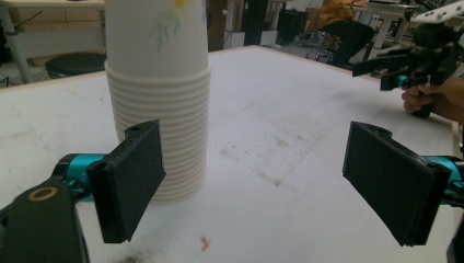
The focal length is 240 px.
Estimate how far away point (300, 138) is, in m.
0.30
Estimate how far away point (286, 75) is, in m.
0.53
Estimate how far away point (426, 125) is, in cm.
38.5
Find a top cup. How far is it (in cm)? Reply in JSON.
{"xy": [157, 38], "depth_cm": 13.4}
